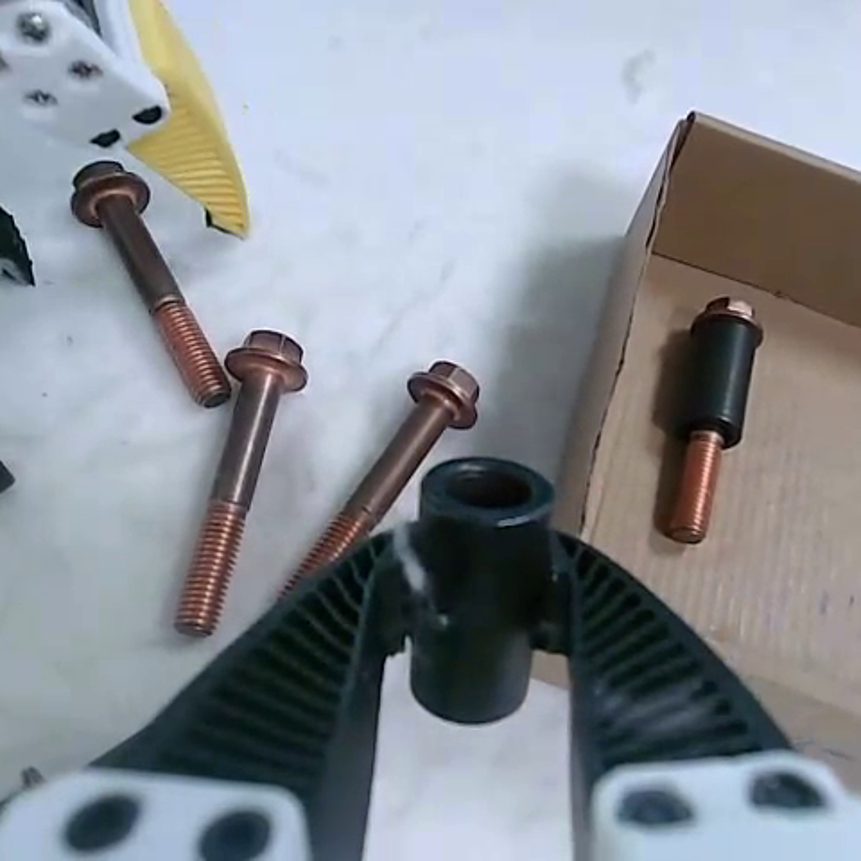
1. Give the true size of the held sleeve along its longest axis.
42 mm end to end.
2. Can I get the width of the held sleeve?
I'd say 18 mm.
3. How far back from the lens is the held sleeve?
It's about 113 mm away.
